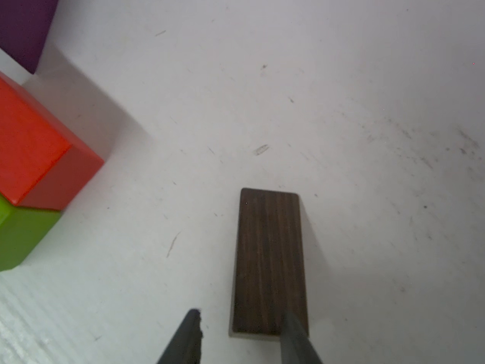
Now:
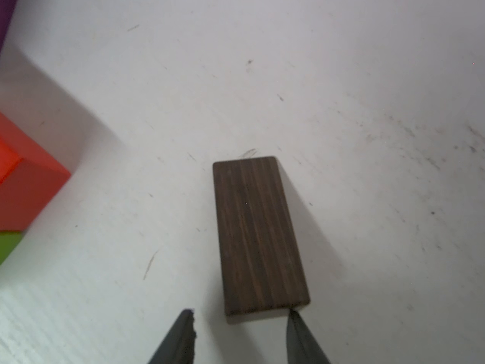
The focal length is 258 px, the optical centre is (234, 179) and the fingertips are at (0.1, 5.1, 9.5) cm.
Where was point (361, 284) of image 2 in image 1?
[359, 268]
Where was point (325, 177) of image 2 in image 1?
[329, 171]
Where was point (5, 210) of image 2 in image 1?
[51, 190]
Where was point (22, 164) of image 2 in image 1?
[71, 150]
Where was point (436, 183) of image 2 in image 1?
[429, 180]
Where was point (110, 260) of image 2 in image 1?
[137, 239]
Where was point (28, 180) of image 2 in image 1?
[72, 165]
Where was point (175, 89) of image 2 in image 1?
[197, 89]
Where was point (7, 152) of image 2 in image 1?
[59, 139]
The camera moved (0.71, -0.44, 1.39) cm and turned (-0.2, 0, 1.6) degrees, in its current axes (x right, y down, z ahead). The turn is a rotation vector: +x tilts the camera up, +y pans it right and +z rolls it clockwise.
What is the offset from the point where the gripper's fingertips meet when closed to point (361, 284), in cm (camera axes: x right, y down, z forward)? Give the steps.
In image 1: (359, 268)
Lens distortion: small
Corrected for the turn = (359, 268) rotated by (0.2, 0, -1.6) degrees = (361, 263)
Shift in y = 263 - 284 = -21 px
Pixels from centre = 263 - 179 = 84 px
Depth = (focal length * move down - pixels from centre * move ahead) / shift = (258 * (-0.44) - 84 * 1.39) / (-21) = (-113.52 - 116.76) / (-21) = -230.28 / (-21) = 11.0 cm
Right of the camera ~ 5.4 cm
Down from the camera ~ 4.2 cm
From the fingertips = (right, down, depth) - fingertips = (5.4, 4.2, 11.0) - (0.1, 5.1, 9.5) = (5.3, -0.9, 1.5) cm
Is that point where the fingertips would close? no
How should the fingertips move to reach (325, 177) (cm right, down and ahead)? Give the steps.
In image 1: (329, 171)
Lens distortion: small, but non-square pixels can throw off triangulation
Depth by eye ~ 12.0 cm
Right of the camera = (x - centre x) * depth / focal length = (325 - 234) * 12.0 / 258 = 4.2 cm
Down from the camera = (y - centre y) * depth / focal length = (177 - 179) * 12.0 / 258 = -0.1 cm
From the fingertips = (right, down, depth) - fingertips = (4.2, -0.1, 12.0) - (0.1, 5.1, 9.5) = (4.1, -5.2, 2.5) cm
Is that point where the fingertips would close? no
